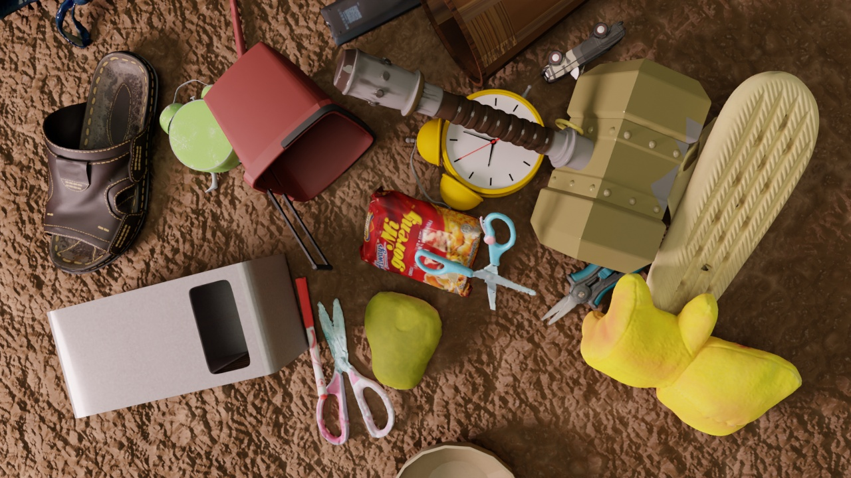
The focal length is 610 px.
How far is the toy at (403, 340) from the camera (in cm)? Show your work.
Edge pixels: (403, 293), (403, 390)
Real span parallel to the image plane ≈ 10.7 cm
Span in pixels = 390 - 293 = 97 px
Depth = focal length * real span / span in pixels = 610 * 10.7 / 97 = 67.3 cm
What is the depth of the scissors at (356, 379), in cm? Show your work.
Edge pixels: (317, 303), (385, 436)
Real span parallel to the image plane ≈ 17.3 cm
Span in pixels = sqrt((385 - 317)^2 + (436 - 303)^2) = 149 px
Depth = focal length * real span / span in pixels = 610 * 17.3 / 149 = 70.8 cm
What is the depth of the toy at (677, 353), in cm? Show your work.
Edge pixels: (616, 284), (795, 391)
Real span parallel to the image plane ≈ 20.6 cm
Span in pixels = sqrt((795 - 616)^2 + (391 - 284)^2) = 209 px
Depth = focal length * real span / span in pixels = 610 * 20.6 / 209 = 60.1 cm
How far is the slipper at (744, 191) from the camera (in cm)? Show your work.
Edge pixels: (793, 74), (662, 310)
Real span parallel to the image plane ≈ 27.3 cm
Span in pixels = sqrt((793 - 662)^2 + (310 - 74)^2) = 270 px
Depth = focal length * real span / span in pixels = 610 * 27.3 / 270 = 61.7 cm
